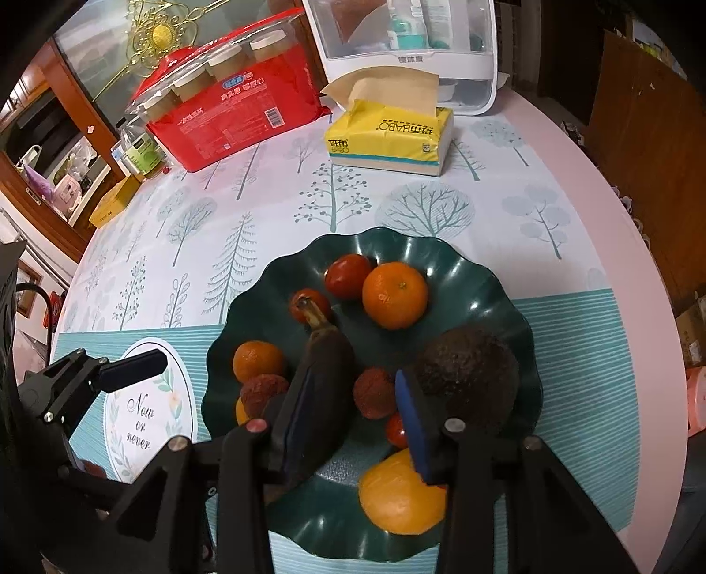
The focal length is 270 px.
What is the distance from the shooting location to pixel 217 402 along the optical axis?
0.179m

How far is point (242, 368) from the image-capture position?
0.172 meters

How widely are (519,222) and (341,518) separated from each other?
0.288 meters

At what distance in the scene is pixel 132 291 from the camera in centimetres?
30.4

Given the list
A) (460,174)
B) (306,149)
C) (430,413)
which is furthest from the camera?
(306,149)

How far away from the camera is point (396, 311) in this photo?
171mm

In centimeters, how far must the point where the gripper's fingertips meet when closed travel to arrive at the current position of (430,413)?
5.1

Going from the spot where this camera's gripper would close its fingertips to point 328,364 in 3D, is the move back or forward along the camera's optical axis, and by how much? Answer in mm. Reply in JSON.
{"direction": "forward", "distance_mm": 30}

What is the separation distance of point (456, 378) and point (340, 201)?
0.721 feet

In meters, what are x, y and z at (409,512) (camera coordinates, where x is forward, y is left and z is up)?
(0.102, -0.027, -0.104)

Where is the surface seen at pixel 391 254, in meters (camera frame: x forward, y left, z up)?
(0.207, -0.029, 0.038)

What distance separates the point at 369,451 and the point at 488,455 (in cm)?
11.4

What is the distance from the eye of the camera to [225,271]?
0.266 m

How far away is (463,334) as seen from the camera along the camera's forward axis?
0.133 meters

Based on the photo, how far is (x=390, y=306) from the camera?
171 mm

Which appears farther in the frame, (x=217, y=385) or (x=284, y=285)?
(x=284, y=285)

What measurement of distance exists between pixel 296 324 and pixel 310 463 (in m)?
0.110

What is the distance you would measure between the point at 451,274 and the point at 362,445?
0.448ft

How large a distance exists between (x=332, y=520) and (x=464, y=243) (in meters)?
0.240

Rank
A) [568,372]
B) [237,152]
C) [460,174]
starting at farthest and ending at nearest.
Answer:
[237,152], [460,174], [568,372]

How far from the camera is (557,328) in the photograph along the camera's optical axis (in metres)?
0.169

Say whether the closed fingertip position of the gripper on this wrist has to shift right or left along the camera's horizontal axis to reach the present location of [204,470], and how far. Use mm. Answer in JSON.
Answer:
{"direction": "left", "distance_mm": 46}

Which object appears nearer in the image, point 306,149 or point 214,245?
point 214,245

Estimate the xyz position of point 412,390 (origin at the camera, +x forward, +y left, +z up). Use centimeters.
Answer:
(9.9, -2.2, -3.3)

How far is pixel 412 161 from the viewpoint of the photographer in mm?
254

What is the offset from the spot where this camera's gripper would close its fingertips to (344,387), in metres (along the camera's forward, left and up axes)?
(0.027, 0.007, -0.014)

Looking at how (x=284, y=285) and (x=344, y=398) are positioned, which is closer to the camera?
(x=344, y=398)
